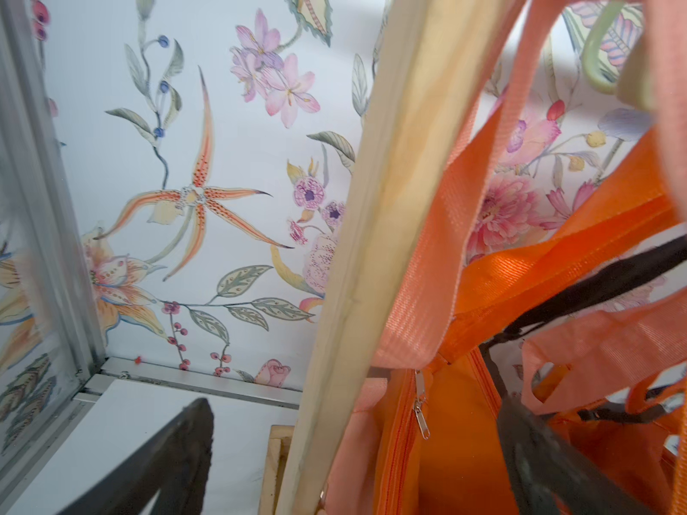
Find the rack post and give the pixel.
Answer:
(376, 222)

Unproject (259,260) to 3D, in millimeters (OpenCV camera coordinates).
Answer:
(-111, 3, 390)

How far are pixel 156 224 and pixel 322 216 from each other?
0.206m

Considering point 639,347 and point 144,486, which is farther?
point 639,347

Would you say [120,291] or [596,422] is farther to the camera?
[120,291]

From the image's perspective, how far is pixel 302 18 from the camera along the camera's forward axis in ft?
0.868

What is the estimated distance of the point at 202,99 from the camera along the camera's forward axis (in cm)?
30.0

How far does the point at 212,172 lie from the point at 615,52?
0.429m

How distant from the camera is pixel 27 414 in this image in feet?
1.322

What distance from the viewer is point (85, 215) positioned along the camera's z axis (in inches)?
14.37

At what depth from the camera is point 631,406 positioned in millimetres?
275

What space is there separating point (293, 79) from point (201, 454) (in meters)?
0.298

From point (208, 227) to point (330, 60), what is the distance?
23.0 cm

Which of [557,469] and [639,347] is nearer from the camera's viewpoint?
[557,469]

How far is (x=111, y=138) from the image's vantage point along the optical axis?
0.321m

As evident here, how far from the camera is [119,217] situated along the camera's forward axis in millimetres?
365

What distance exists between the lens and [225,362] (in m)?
0.478

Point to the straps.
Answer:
[439,249]

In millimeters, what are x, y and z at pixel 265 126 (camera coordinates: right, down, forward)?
(-82, -131, 310)
